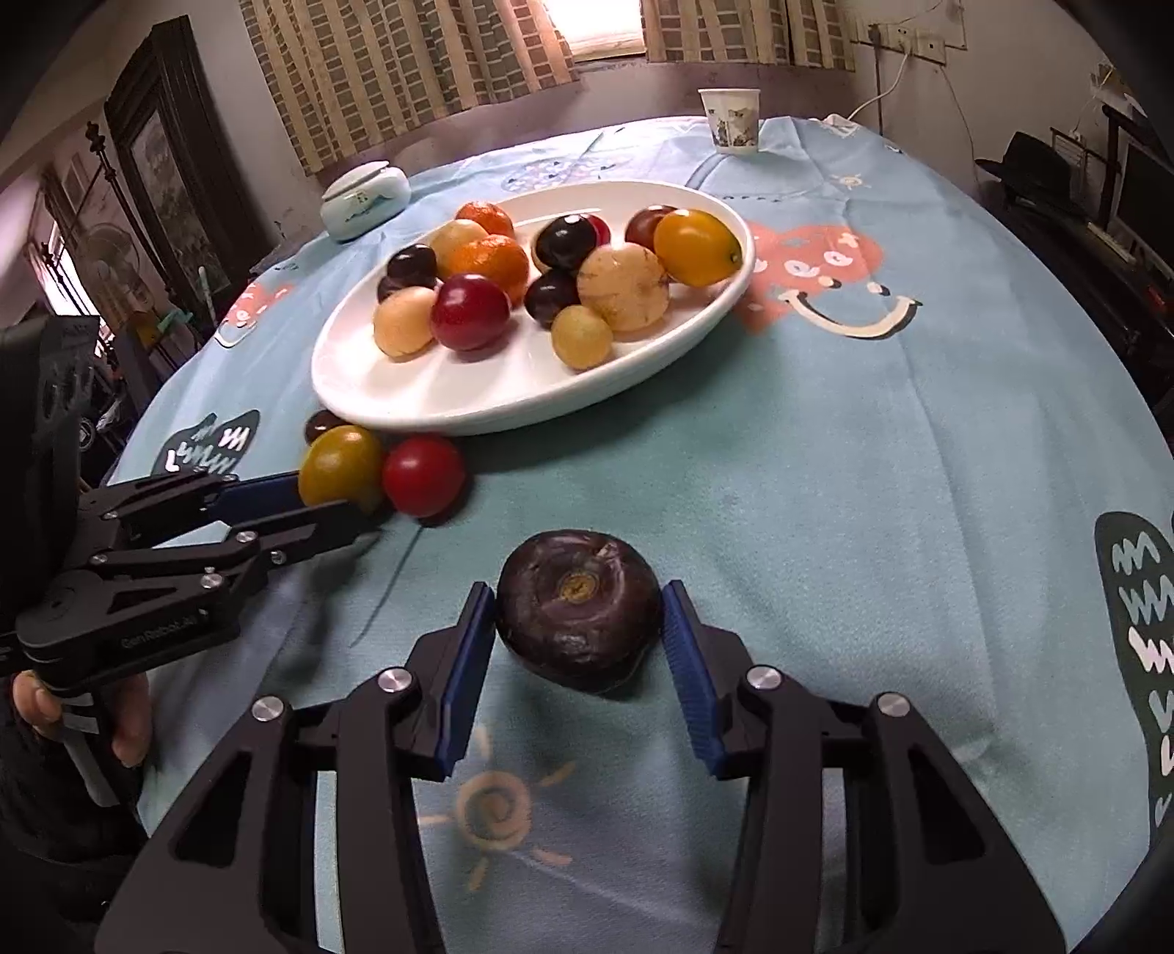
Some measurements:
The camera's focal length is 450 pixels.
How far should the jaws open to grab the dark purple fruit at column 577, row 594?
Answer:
roughly 1.8 inches
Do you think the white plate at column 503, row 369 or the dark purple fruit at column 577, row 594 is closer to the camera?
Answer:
the dark purple fruit
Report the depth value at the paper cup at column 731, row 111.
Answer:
roughly 13.9 inches
